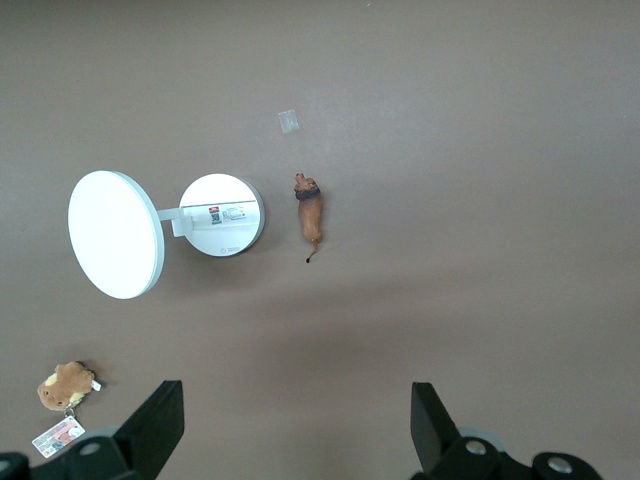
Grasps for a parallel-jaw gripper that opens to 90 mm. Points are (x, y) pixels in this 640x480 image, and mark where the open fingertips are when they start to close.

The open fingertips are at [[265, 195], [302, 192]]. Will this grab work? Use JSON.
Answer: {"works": false, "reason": "finger_hits_object"}

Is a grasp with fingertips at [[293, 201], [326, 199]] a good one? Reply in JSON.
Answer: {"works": true}

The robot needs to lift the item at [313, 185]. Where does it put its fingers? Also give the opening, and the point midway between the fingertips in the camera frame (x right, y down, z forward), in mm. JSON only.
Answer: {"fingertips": [[292, 213], [329, 210]], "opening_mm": 52, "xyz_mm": [-17, -44, 534]}

